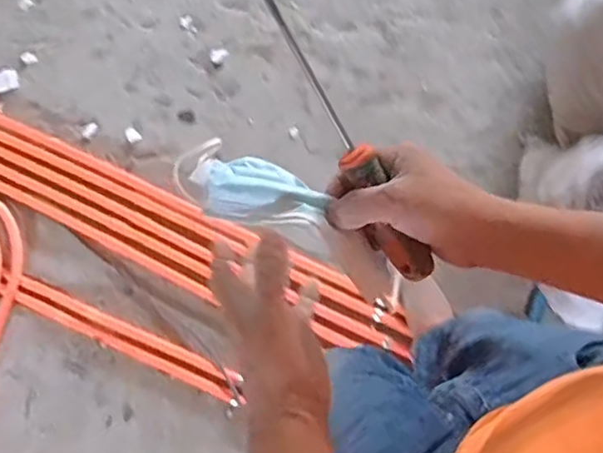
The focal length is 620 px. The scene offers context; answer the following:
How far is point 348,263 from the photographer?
446mm

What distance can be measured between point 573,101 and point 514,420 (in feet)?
3.13

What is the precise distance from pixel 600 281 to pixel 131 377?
3.790 feet

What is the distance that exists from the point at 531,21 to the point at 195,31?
2.596 ft

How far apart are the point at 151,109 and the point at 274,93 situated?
0.28 m

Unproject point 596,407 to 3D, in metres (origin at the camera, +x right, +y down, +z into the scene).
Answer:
(0.166, 0.100, 0.352)

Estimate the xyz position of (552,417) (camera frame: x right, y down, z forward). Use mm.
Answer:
(153, 114, 384)

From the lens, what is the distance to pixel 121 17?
1.45 metres

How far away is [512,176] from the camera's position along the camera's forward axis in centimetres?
137.8

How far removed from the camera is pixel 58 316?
4.538ft

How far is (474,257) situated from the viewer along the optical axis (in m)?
0.43

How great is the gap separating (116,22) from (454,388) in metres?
1.17

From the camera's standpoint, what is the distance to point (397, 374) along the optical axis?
2.770 ft

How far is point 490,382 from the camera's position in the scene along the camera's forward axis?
2.126 ft

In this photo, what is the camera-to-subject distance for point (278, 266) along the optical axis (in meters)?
0.42

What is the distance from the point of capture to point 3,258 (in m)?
1.40

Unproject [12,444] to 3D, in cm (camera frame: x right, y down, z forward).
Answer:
(-58.8, 43.7, 135.5)

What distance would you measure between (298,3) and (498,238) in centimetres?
115.6
